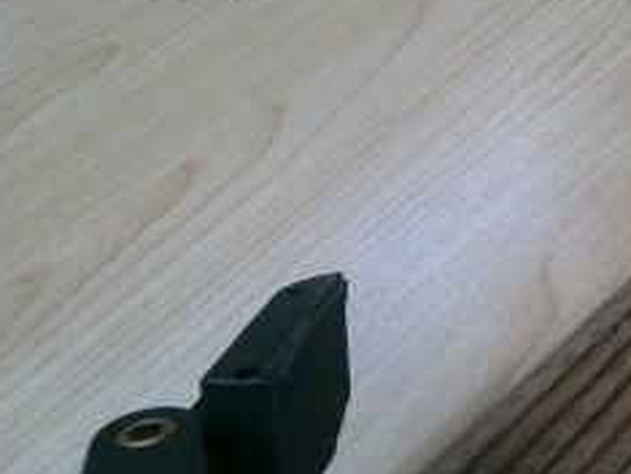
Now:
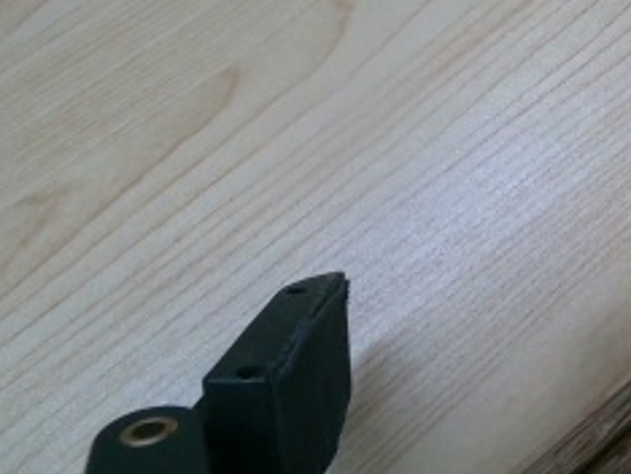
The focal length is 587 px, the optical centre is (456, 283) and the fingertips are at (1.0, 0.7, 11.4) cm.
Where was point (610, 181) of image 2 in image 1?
[491, 241]
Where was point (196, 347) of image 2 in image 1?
[165, 388]
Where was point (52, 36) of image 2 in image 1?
[35, 142]
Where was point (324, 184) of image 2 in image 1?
[265, 254]
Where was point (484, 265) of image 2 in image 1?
[392, 312]
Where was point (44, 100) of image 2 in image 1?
[30, 197]
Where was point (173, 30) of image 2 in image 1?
[137, 134]
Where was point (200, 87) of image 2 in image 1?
[161, 180]
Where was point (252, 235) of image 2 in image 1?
[207, 298]
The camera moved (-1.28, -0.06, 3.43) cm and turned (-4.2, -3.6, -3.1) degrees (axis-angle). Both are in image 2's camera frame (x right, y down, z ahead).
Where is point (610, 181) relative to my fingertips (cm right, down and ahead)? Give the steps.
In image 1: (491, 241)
Lens distortion: small
Without the rotation = (491, 241) rotated by (4.2, 3.6, 3.1) degrees = (532, 200)
Disparity in x = 532 - 610 = -78 px
Pixels from centre = 532 - 456 = 76 px
Depth = (focal length × move right - pixels from centre × move ahead) / disparity = (587 × (-1.28) - 76 × 3.43) / (-78) = (-751.36 - 260.68) / (-78) = -1012.04 / (-78) = 13.0 cm
Right of the camera = (x - centre x) × depth / focal length = (610 - 456) × 13.0 / 587 = 3.4 cm
Down from the camera = (y - centre y) × depth / focal length = (181 - 283) × 13.0 / 587 = -2.3 cm
Offset = (right, down, depth) - fingertips = (3.4, -2.3, 13.0) - (1.0, 0.7, 11.4) = (2.4, -3.0, 1.6) cm
Would the fingertips close on that exact spot? no
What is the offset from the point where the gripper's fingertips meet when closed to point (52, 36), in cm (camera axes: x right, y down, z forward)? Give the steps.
In image 1: (35, 142)
Lens distortion: small
Without the rotation = (35, 142) rotated by (4.2, 3.6, 3.1) degrees = (89, 81)
Disparity in y = 81 - 36 = 45 px
Pixels from centre = 81 - 283 = -202 px
Depth = (focal length × move down - pixels from centre × move ahead) / disparity = (587 × (-0.06) - (-202) × 3.43) / 45 = (-35.22 - (-692.86)) / 45 = 657.64 / 45 = 14.6 cm
Right of the camera ≈ -10.2 cm
Down from the camera ≈ -6.2 cm
Offset = (right, down, depth) - fingertips = (-10.2, -6.2, 14.6) - (1.0, 0.7, 11.4) = (-11.2, -6.9, 3.2) cm
Would the fingertips close on that exact spot? no
